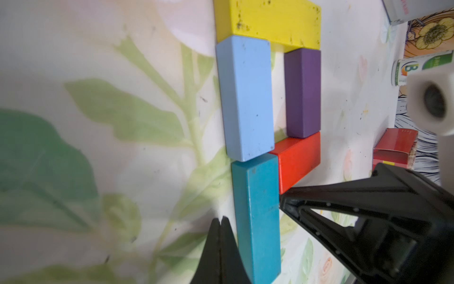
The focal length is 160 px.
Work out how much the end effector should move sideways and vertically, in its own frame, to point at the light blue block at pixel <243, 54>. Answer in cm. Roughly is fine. It's 1 centimetre to the right and 9 centimetres up in the gripper's frame.
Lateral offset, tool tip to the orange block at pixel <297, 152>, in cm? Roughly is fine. Estimate: 6 centimetres to the right.
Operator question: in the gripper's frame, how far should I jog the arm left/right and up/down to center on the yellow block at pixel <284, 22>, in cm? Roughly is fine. To line the gripper up with the yellow block at pixel <284, 22> in its own frame, it should move 4 centimetres to the right and 10 centimetres up.
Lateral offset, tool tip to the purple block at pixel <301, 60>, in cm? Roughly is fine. Estimate: 6 centimetres to the right.
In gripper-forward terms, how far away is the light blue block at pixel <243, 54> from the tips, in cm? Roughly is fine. Roughly 3 centimetres ahead of the tips.
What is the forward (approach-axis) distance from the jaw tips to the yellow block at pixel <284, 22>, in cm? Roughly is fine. Around 6 centimetres forward.
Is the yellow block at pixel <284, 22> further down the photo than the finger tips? No.
